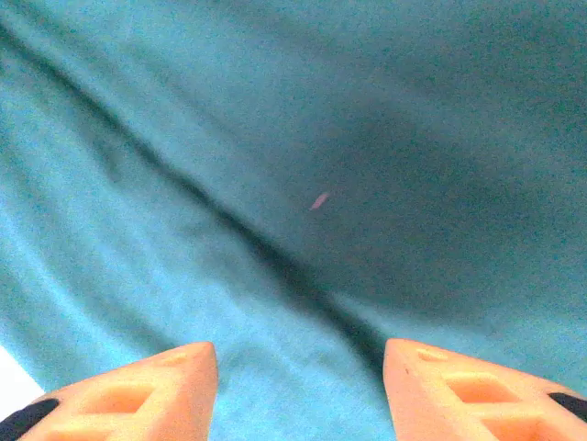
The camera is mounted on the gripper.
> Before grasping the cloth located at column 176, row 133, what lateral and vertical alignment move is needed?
Left 0.050 m and up 0.042 m.
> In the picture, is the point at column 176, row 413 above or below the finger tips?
Below.
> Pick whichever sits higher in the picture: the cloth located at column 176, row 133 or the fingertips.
The cloth located at column 176, row 133.
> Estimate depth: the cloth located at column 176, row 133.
0.148 m.
